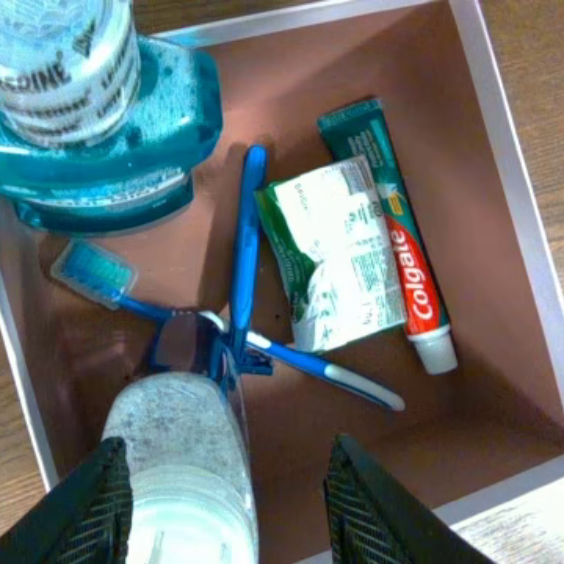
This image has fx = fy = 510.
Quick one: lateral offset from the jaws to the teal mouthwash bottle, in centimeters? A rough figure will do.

left 3

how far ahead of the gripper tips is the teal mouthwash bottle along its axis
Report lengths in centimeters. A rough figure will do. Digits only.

3

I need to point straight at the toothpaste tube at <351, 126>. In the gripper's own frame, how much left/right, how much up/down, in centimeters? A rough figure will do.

right 6, up 3

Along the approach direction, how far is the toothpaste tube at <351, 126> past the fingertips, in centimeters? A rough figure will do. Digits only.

20

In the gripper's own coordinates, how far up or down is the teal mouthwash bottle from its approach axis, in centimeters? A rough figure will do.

up 6

